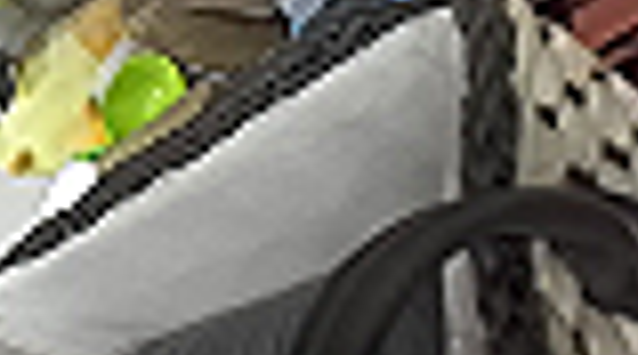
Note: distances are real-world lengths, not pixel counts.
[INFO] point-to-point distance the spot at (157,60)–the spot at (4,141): 25 cm
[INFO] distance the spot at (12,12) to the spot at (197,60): 30 cm
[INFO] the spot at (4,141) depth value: 81 cm
